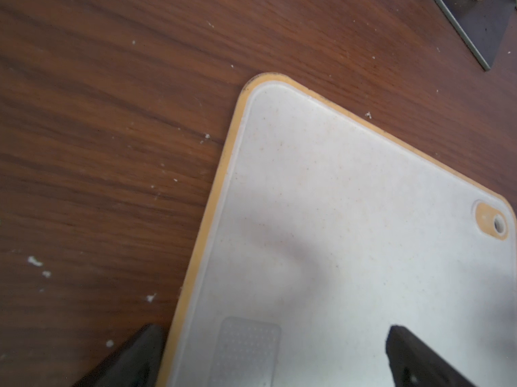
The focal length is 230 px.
Prompt: The board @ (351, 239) sideways from the fingers: how far, in cm? Format: JSON Count right as positive.
Response: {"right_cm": 4.6}

Prompt: What advance is still needed to bring the fingertips level with the board, in cm? Format: JSON
Response: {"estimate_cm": 4.8}

